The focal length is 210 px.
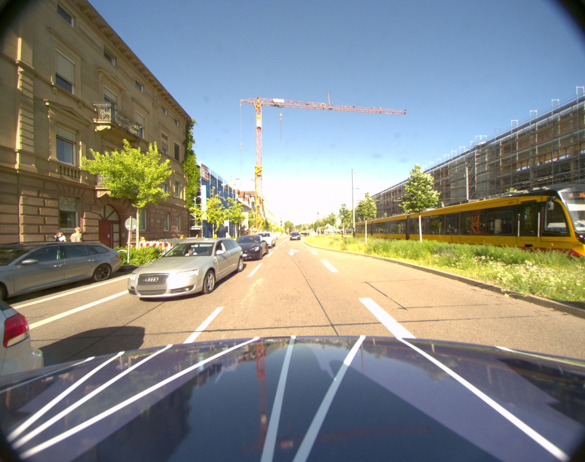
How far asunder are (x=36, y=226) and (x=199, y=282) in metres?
11.0

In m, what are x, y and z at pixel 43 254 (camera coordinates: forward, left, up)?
(5.94, 7.24, -0.62)

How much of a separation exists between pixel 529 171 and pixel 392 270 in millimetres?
51030

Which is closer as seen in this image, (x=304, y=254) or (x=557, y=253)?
(x=557, y=253)

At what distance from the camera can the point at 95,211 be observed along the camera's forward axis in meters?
12.5

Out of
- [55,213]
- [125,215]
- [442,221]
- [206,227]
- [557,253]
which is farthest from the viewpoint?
[206,227]

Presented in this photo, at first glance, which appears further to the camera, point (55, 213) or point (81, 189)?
point (81, 189)

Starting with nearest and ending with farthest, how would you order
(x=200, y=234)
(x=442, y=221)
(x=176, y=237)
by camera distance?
(x=442, y=221)
(x=176, y=237)
(x=200, y=234)

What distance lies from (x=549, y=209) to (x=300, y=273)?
12029 mm

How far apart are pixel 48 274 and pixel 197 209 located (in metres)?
20.1

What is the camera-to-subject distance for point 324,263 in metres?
10.4

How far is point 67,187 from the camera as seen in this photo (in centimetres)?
1098

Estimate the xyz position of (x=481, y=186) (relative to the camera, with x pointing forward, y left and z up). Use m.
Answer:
(47.39, -43.45, 10.84)

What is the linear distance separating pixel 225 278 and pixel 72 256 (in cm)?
494

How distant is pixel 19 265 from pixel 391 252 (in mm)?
13181

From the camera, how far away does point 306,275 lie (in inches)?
311

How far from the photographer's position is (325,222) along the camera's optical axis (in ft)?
171

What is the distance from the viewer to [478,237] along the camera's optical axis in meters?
12.4

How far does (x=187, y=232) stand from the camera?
23.5 metres

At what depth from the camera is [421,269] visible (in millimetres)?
7570

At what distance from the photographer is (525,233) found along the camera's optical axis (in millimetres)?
10022

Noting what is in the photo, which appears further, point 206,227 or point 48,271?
point 206,227

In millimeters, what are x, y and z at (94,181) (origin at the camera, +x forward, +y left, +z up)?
(12619, 12212, 3149)
